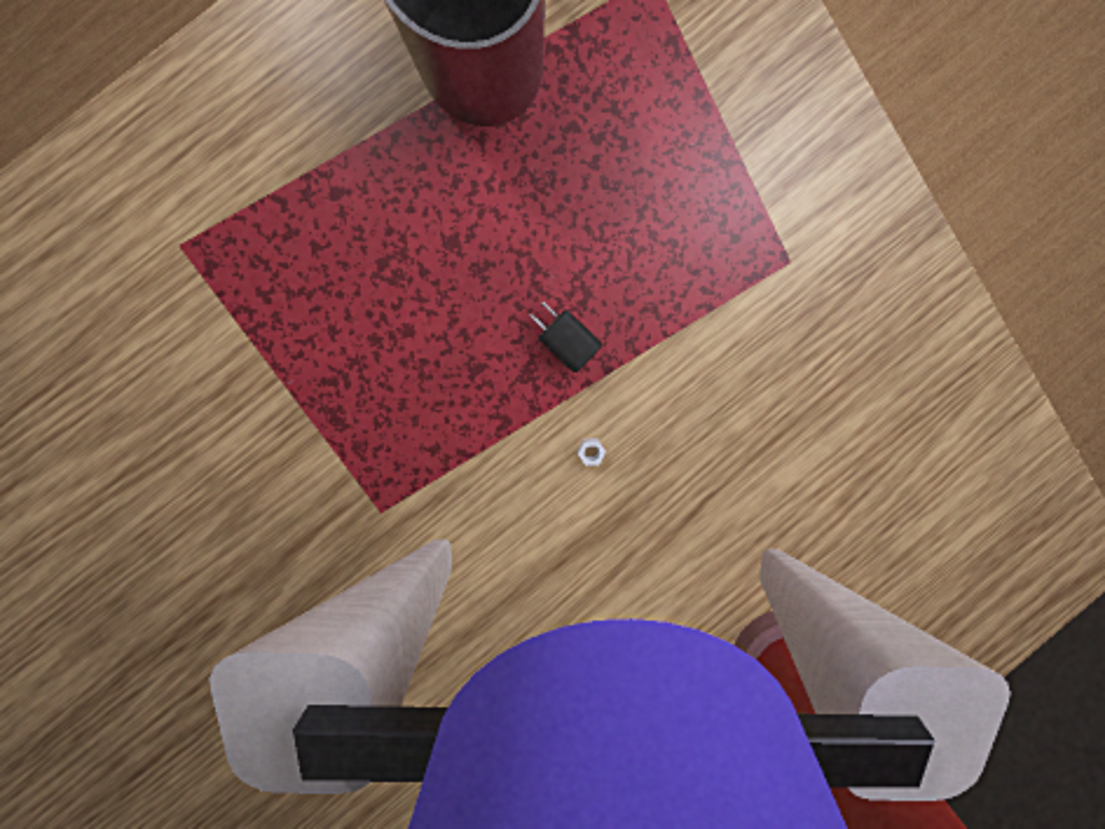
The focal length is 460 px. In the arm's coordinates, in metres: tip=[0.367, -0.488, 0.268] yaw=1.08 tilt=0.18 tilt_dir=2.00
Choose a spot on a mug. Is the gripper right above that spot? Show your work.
Mug: at (467, 5)
Going straight down, the gripper lands at: (564, 415)
Gap right in the image ≈ -0.077 m
Gap up in the image ≈ 0.289 m
Image right, in the arm's axes = (cos(yaw), sin(yaw)) = (cos(1.08), sin(1.08)) = (0.471, 0.882)
Image up, in the arm's axes = (-sin(yaw), cos(yaw)) = (-0.882, 0.471)
Move = gap right * image right + gap up * image up = -0.077 * (0.471, 0.882) + 0.289 * (-0.882, 0.471) = (-0.291, 0.068) m
Goal = tip + move = (0.367, -0.488) + (-0.291, 0.068) = (0.076, -0.420) m
Distance to move = sqrt((-0.291)^2 + 0.068^2) = 0.299 m
Lined up (within 0.02 m)? 0.299 >= 0.02, so no
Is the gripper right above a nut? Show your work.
Nut: at (595, 457)
Going straight down, the gripper lands at: (564, 415)
Gap right in the image ≈ 0.026 m
Gap up in the image ≈ -0.034 m
Image right, in the arm's axes = (cos(yaw), sin(yaw)) = (cos(1.08), sin(1.08)) = (0.471, 0.882)
Image up, in the arm's axes = (-sin(yaw), cos(yaw)) = (-0.882, 0.471)
Move = gap right * image right + gap up * image up = 0.026 * (0.471, 0.882) + (-0.034) * (-0.882, 0.471) = (0.042, 0.007) m
Goal = tip + move = (0.367, -0.488) + (0.042, 0.007) = (0.409, -0.481) m
Distance to move = sqrt(0.042^2 + 0.007^2) = 0.043 m
Lined up (within 0.02 m)? 0.043 >= 0.02, so no
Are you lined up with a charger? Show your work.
Charger: at (570, 340)
Going straight down, the gripper lands at: (564, 415)
Gap right in the image ≈ 0.000 m
Gap up in the image ≈ 0.061 m
Image right, in the arm's axes = (cos(yaw), sin(yaw)) = (cos(1.08), sin(1.08)) = (0.471, 0.882)
Image up, in the arm's axes = (-sin(yaw), cos(yaw)) = (-0.882, 0.471)
Move = gap right * image right + gap up * image up = 0.000 * (0.471, 0.882) + 0.061 * (-0.882, 0.471) = (-0.054, 0.029) m
Goal = tip + move = (0.367, -0.488) + (-0.054, 0.029) = (0.313, -0.459) m
Distance to move = sqrt((-0.054)^2 + 0.029^2) = 0.061 m
Lined up (within 0.02 m)? 0.061 >= 0.02, so no
